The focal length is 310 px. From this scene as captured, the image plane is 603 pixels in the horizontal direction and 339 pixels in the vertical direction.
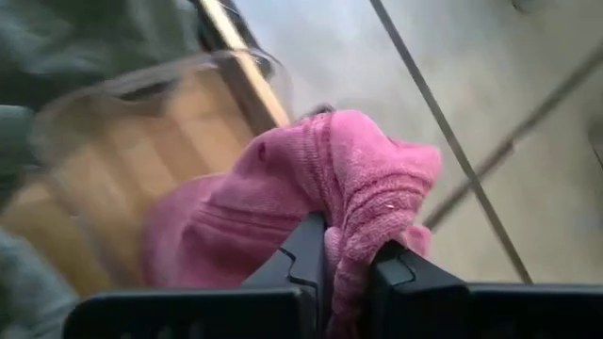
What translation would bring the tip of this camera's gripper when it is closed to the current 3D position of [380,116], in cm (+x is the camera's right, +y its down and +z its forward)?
(35.8, -30.5, 146.4)

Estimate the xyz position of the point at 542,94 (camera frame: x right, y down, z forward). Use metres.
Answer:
(1.719, -0.570, 2.224)

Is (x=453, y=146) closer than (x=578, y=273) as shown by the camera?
Yes

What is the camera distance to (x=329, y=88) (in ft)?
4.786

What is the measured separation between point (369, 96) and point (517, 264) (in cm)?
144.6

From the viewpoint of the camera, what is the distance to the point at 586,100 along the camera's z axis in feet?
8.184

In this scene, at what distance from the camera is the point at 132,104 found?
0.286 m

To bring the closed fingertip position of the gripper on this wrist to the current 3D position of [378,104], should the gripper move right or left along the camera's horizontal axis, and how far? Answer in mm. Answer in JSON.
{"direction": "right", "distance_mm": 350}

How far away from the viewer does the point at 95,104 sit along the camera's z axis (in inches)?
10.74

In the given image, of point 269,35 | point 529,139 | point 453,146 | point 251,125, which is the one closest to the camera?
point 251,125

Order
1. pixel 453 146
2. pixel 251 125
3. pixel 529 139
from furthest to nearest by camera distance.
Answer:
pixel 529 139, pixel 453 146, pixel 251 125

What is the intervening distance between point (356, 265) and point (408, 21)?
1.944m

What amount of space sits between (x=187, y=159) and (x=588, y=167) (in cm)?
313.8

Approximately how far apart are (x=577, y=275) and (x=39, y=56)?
9.731ft

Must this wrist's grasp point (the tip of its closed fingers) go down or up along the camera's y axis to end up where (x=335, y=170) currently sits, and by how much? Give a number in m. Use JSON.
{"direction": "up", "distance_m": 0.019}

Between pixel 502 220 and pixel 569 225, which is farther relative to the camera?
pixel 569 225

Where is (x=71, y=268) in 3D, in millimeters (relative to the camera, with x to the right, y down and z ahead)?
(-198, 81, 251)

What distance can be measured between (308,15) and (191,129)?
4.450 feet

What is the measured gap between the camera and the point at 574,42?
8.248 ft

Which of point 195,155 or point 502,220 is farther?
point 502,220

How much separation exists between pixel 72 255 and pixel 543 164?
8.649ft

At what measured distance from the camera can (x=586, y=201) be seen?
232.2 centimetres

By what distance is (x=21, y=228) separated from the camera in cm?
24.2

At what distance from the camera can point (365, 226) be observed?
78mm

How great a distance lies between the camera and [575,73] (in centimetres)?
246.0

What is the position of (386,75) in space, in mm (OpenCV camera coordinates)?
(417, -513, 1627)

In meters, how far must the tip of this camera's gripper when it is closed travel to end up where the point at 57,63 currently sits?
0.229
